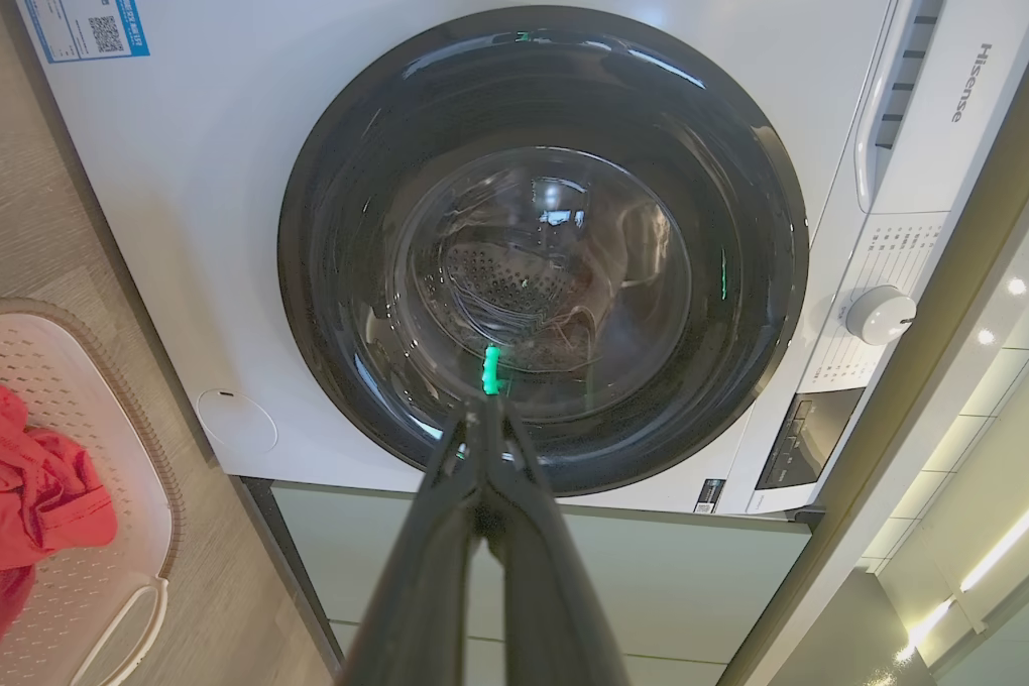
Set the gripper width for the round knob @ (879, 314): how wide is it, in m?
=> 0.051
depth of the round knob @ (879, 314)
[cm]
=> 42.3
